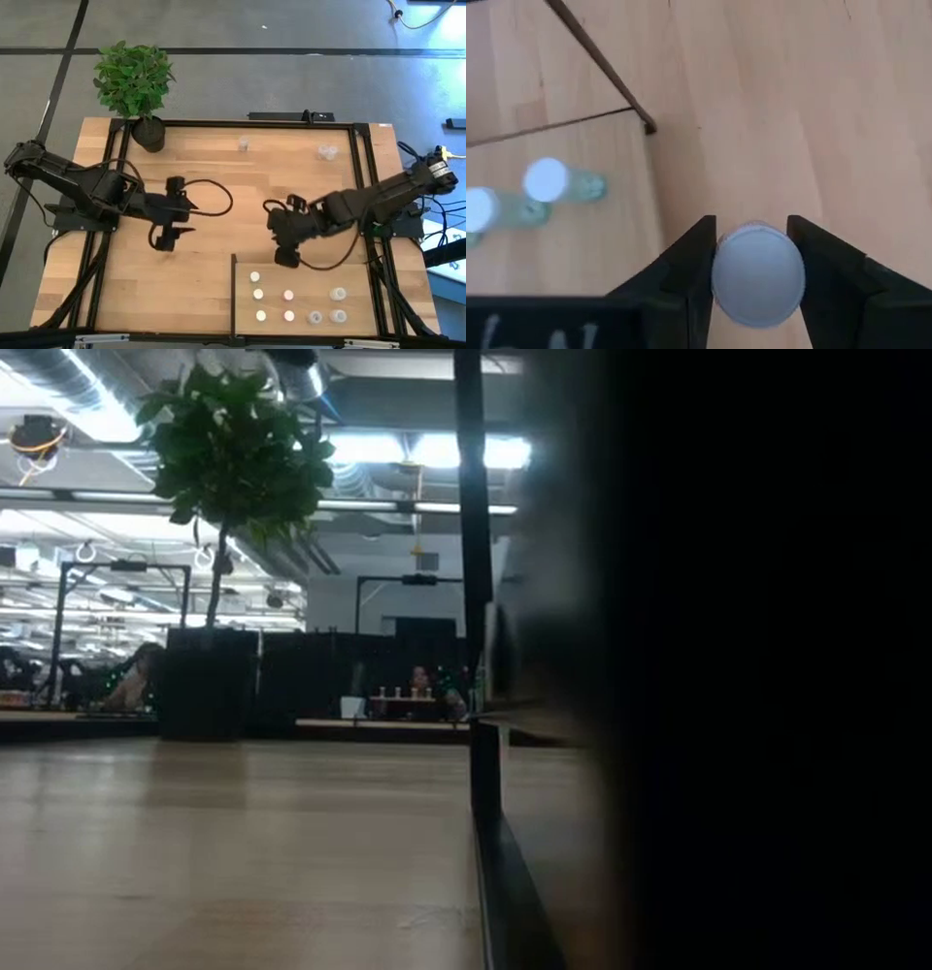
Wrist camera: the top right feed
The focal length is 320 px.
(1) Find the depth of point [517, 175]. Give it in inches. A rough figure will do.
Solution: 10
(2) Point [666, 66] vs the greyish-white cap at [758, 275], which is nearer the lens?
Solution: greyish-white cap at [758, 275]
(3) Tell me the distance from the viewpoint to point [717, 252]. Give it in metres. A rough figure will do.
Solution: 0.09
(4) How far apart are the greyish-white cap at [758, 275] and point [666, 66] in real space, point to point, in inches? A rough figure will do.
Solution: 10
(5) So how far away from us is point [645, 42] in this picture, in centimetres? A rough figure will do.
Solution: 31
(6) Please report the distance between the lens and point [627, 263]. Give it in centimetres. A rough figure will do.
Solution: 24
